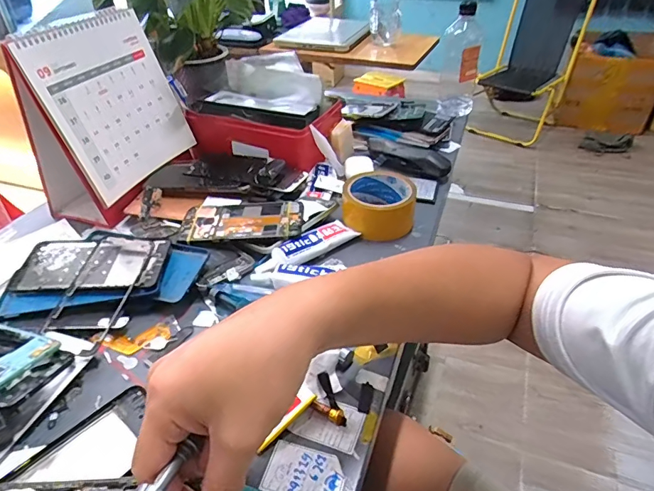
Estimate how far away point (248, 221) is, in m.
0.548
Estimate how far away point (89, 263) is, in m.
0.486
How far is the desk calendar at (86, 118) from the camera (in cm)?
60.4
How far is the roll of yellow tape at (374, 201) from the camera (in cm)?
58.2
